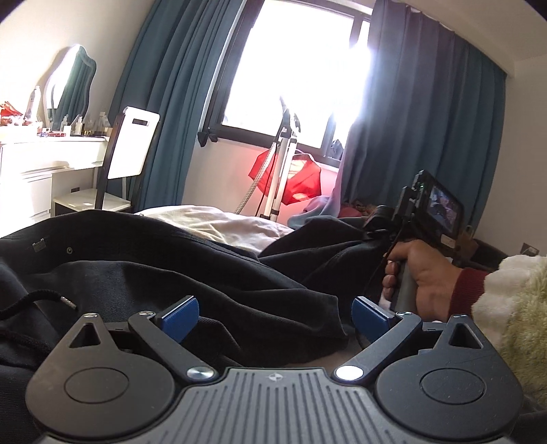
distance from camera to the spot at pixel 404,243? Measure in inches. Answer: 12.9 inches.
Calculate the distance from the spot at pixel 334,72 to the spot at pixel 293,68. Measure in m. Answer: 0.325 meters.
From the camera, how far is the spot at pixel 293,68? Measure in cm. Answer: 167.6 centimeters.
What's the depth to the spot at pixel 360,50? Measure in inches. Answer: 60.3 inches.
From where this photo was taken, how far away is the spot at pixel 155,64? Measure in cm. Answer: 149.9 centimeters.
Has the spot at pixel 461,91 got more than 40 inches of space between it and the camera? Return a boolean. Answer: True
